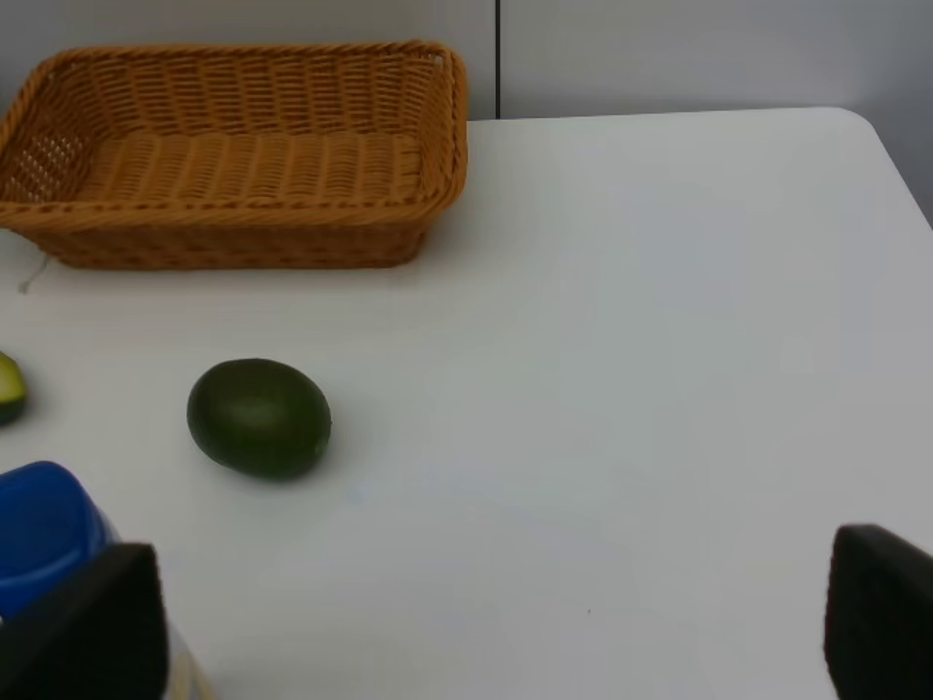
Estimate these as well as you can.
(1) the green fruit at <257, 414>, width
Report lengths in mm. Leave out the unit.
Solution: 70
